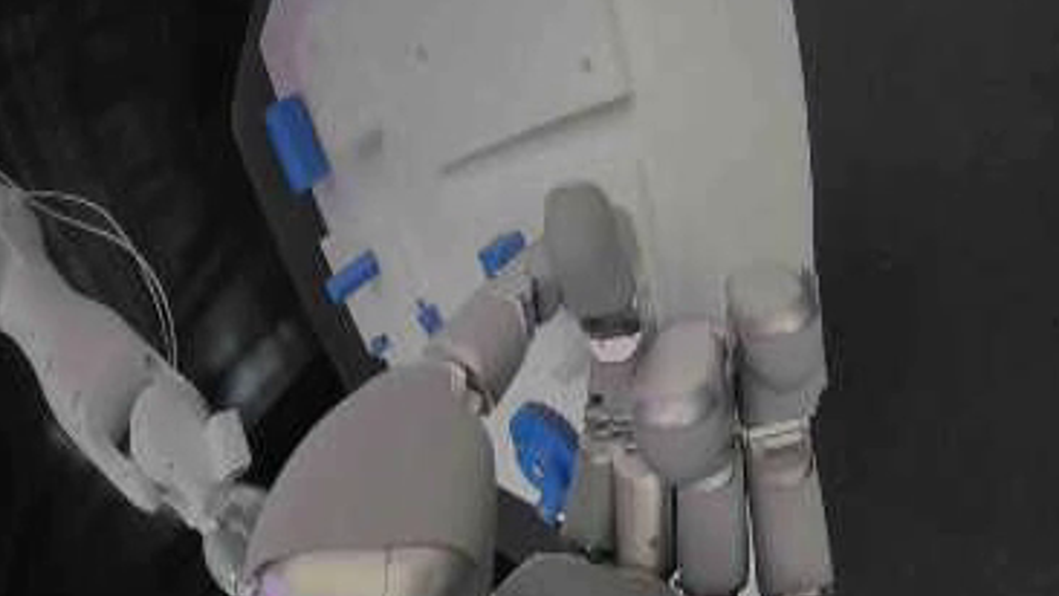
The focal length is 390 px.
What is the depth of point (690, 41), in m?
0.09
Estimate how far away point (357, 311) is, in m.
0.33
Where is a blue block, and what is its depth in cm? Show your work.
Position in the image: (296, 143)
Opposite edges: (279, 103), (314, 186)
Span in the image = √((314 − 279)² + (186 − 103)²) = 90 px
Real span ≈ 5.8 cm
Distance = focal length × real span / span in the image = 390 × 5.8 / 90 = 25.1 cm
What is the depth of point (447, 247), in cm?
20.7
